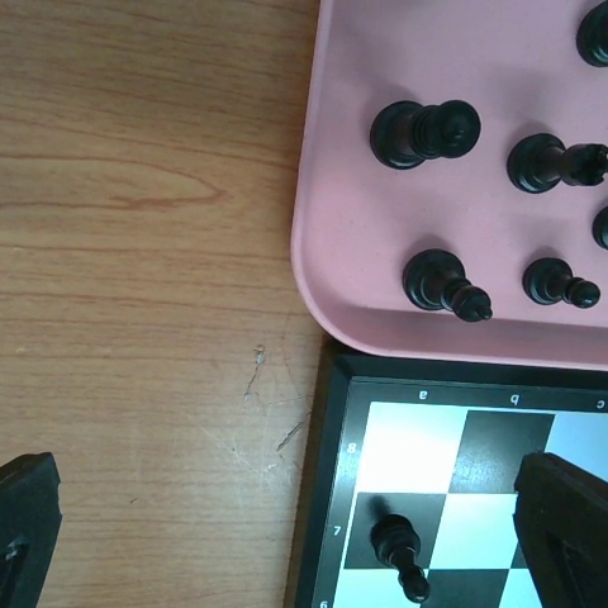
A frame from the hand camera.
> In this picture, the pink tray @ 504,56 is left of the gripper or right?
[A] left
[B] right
B
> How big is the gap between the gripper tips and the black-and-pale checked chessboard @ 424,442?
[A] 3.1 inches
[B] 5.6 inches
A
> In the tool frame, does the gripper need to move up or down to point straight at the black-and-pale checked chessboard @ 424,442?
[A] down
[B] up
A
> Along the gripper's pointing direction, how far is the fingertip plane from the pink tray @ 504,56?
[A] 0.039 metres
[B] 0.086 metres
B
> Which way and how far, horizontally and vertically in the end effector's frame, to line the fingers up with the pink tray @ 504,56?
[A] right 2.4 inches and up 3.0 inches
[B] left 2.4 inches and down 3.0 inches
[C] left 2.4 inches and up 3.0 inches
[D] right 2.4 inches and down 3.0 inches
A
